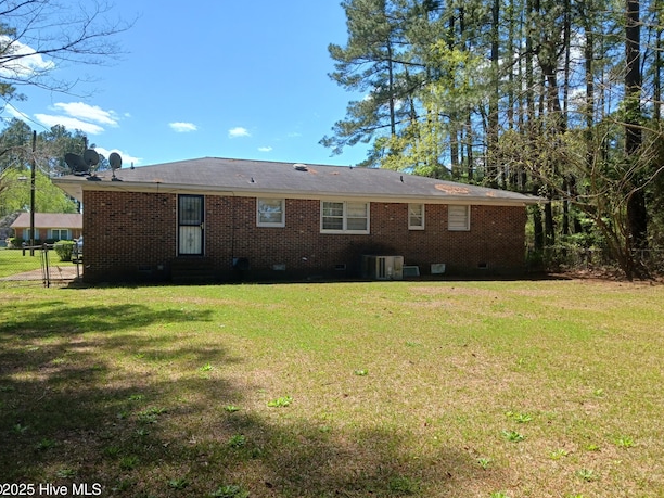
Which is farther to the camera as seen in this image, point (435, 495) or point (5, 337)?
point (5, 337)

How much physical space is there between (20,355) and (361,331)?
4.25m

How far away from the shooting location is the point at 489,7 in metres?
25.2

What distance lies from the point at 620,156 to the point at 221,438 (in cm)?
1946

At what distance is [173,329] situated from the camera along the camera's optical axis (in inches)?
262

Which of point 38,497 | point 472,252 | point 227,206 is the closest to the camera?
point 38,497

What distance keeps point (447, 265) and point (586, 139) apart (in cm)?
621

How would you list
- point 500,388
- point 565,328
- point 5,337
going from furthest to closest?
point 565,328, point 5,337, point 500,388

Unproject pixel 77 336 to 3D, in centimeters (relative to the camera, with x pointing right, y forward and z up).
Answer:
(-339, 612, -117)

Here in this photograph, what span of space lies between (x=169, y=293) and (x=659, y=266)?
1589 cm

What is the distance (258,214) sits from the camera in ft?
47.8

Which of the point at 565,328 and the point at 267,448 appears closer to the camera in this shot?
the point at 267,448

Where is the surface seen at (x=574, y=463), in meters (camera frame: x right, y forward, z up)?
(1.56, 2.91, -1.38)

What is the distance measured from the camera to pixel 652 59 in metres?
23.4

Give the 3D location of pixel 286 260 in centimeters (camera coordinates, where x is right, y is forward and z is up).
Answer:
(-146, 1483, -39)

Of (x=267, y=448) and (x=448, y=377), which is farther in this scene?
(x=448, y=377)

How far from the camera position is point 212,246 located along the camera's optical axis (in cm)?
1401

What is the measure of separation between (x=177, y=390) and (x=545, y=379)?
3.58 m

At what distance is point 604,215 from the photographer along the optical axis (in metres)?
18.3

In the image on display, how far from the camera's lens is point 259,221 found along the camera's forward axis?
14567 mm

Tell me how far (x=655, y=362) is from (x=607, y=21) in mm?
20784

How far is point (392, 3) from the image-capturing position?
93.7 feet

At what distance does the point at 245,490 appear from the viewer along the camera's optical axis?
100 inches
